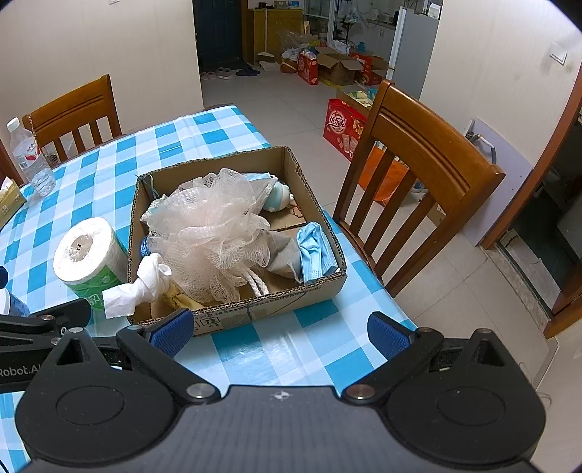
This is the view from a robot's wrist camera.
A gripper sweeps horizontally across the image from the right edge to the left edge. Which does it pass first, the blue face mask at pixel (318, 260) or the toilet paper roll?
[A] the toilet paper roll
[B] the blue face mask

B

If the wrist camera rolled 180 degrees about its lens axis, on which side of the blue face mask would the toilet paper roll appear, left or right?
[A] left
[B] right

B

